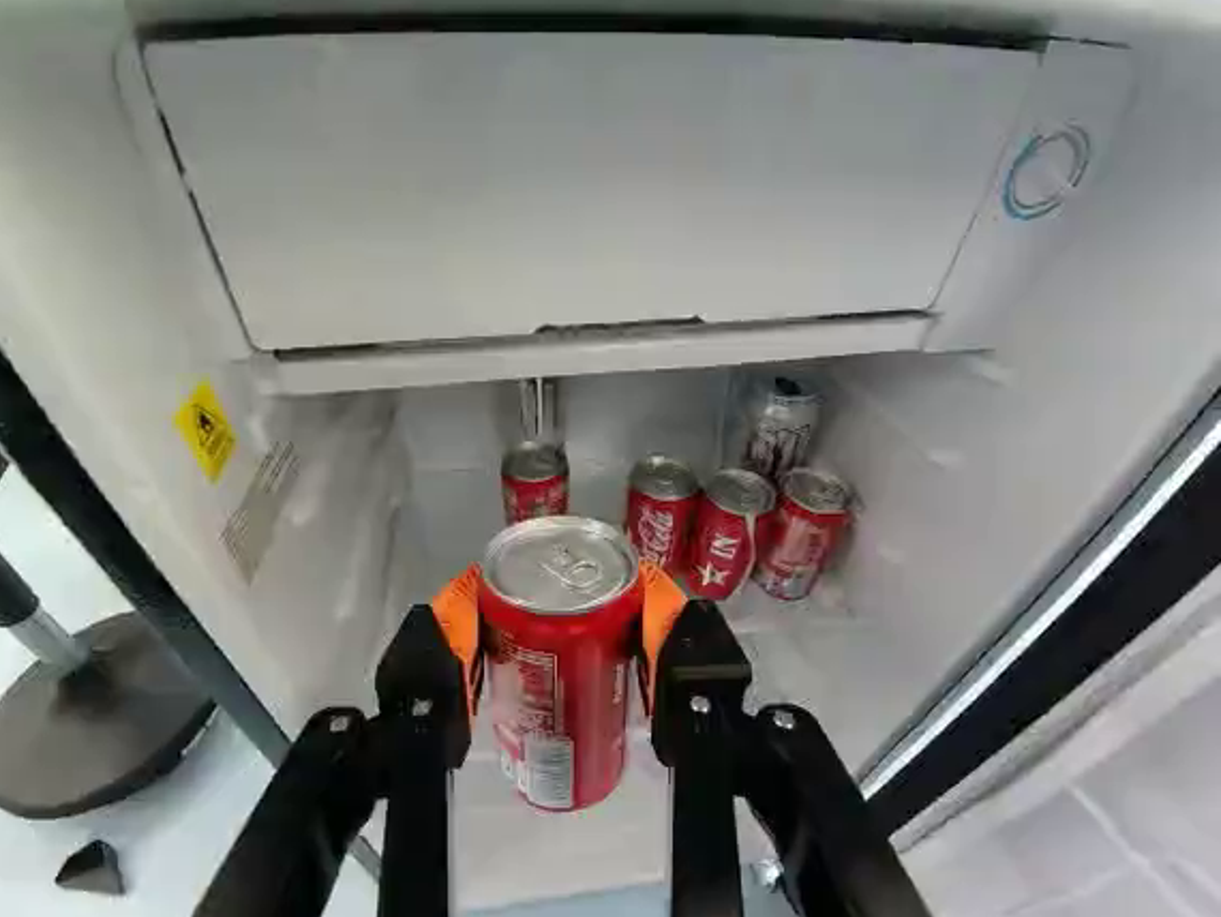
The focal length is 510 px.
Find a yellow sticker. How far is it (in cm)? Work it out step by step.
Pixel: (206, 431)
Edges: (187, 394), (226, 465)
Span in pixels = sqrt((226 - 187)^2 + (465 - 394)^2) = 81 px
Physical span ≈ 3.2 cm
Distance from the camera = focal length * physical span / span in pixels = 510 * 3.2 / 81 = 20.1 cm
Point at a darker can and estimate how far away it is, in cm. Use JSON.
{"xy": [782, 427], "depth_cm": 40.6}
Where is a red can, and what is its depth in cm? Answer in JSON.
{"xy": [562, 701], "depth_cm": 14.6}
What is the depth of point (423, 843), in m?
0.096
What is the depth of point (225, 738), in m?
0.719
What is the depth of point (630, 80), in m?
0.175
